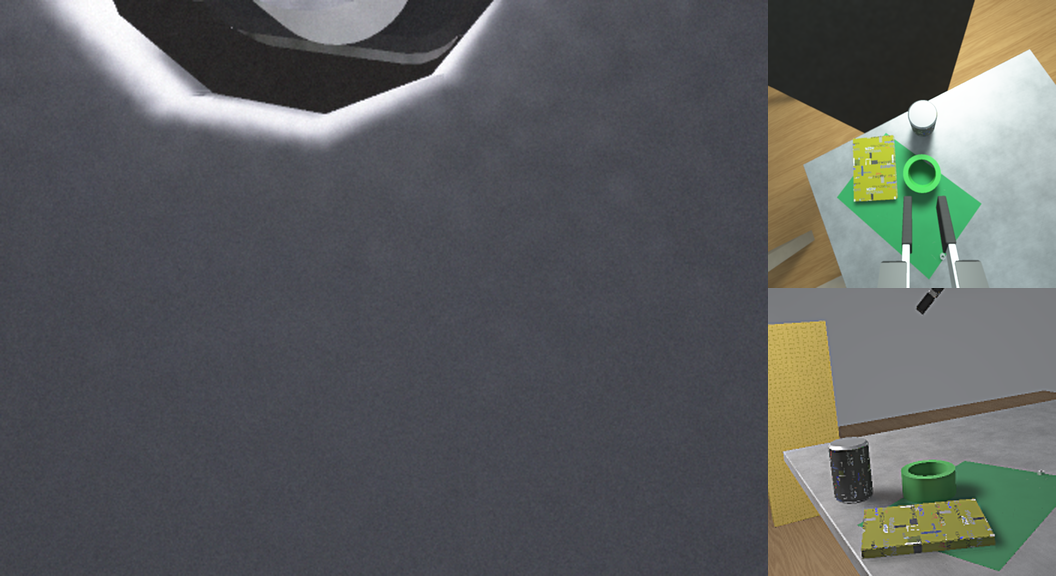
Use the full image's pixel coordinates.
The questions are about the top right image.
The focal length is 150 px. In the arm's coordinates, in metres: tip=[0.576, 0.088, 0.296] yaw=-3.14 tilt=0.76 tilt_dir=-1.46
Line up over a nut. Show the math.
Nut: at (942, 257)
Spot straight below the gripper: (925, 173)
Gap right in the picture ≈ 0.043 m
Gap up in the picture ≈ -0.230 m
Picture right, in the arm's axes = (cos(yaw), sin(yaw)) = (cos(-3.14), sin(-3.14)) = (-1.000, -0.002)
Picture up, in the arm's axes = (-sin(yaw), cos(yaw)) = (0.002, -1.000)
Move = gap right × picture right + gap up × picture up = 0.043 × (-1.000, -0.002) + (-0.230) × (0.002, -1.000) = (-0.043, 0.230) m
Goal = tip + move = (0.576, 0.088) + (-0.043, 0.230) = (0.533, 0.318) m
Distance to move = √((-0.043)² + 0.230²) = 0.234 m
Lined up before the move (within 0.02 m)? 0.234 ≥ 0.02, so no
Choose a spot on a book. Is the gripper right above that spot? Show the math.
Book: at (874, 169)
Spot straight below the gripper: (925, 173)
Gap right in the picture ≈ -0.154 m
Gap up in the picture ≈ 0.014 m
Picture right, in the arm's axes = (cos(yaw), sin(yaw)) = (cos(-3.14), sin(-3.14)) = (-1.000, -0.002)
Picture up, in the arm's axes = (-sin(yaw), cos(yaw)) = (0.002, -1.000)
Move = gap right × picture right + gap up × picture up = -0.154 × (-1.000, -0.002) + 0.014 × (0.002, -1.000) = (0.154, -0.014) m
Goal = tip + move = (0.576, 0.088) + (0.154, -0.014) = (0.730, 0.074) m
Distance to move = √(0.154² + (-0.014)²) = 0.155 m
Lined up (within 0.02 m)? 0.155 ≥ 0.02, so no
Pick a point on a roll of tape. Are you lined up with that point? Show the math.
Roll of tape: at (922, 187)
Spot straight below the gripper: (925, 173)
Gap right in the picture ≈ -0.010 m
Gap up in the picture ≈ -0.035 m
Picture right, in the arm's axes = (cos(yaw), sin(yaw)) = (cos(-3.14), sin(-3.14)) = (-1.000, -0.002)
Picture up, in the arm's axes = (-sin(yaw), cos(yaw)) = (0.002, -1.000)
Move = gap right × picture right + gap up × picture up = -0.010 × (-1.000, -0.002) + (-0.035) × (0.002, -1.000) = (0.010, 0.035) m
Goal = tip + move = (0.576, 0.088) + (0.010, 0.035) = (0.586, 0.123) m
Distance to move = √(0.010² + 0.035²) = 0.036 m
Lined up (within 0.02 m)? 0.036 ≥ 0.02, so no
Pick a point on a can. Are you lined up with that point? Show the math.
Can: at (923, 117)
Spot straight below the gripper: (925, 173)
Gap right in the picture ≈ -0.004 m
Gap up in the picture ≈ 0.139 m
Picture right, in the arm's axes = (cos(yaw), sin(yaw)) = (cos(-3.14), sin(-3.14)) = (-1.000, -0.002)
Picture up, in the arm's axes = (-sin(yaw), cos(yaw)) = (0.002, -1.000)
Move = gap right × picture right + gap up × picture up = -0.004 × (-1.000, -0.002) + 0.139 × (0.002, -1.000) = (0.004, -0.139) m
Goal = tip + move = (0.576, 0.088) + (0.004, -0.139) = (0.580, -0.051) m
Distance to move = √(0.004² + (-0.139)²) = 0.139 m
Lined up (within 0.02 m)? 0.139 ≥ 0.02, so no
